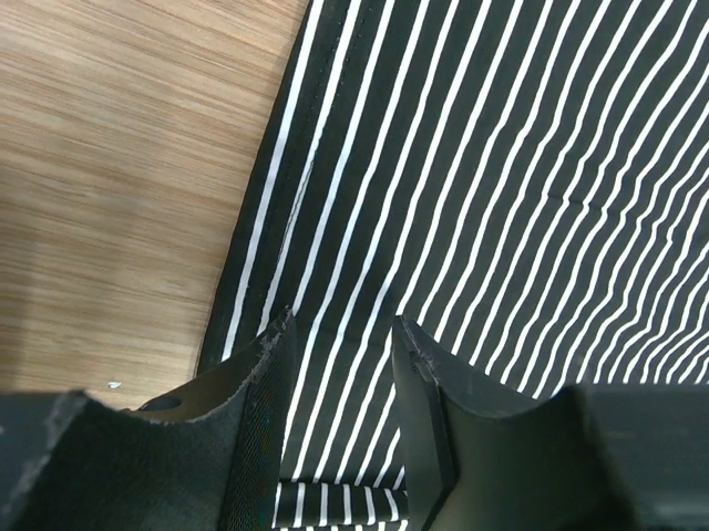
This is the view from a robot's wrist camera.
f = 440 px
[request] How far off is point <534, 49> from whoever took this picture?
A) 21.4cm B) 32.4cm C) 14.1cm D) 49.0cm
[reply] C
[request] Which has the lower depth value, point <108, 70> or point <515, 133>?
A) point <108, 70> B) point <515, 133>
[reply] A
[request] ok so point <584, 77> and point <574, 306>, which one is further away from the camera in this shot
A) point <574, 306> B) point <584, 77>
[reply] A
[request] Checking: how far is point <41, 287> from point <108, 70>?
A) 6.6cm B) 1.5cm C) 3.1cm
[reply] A
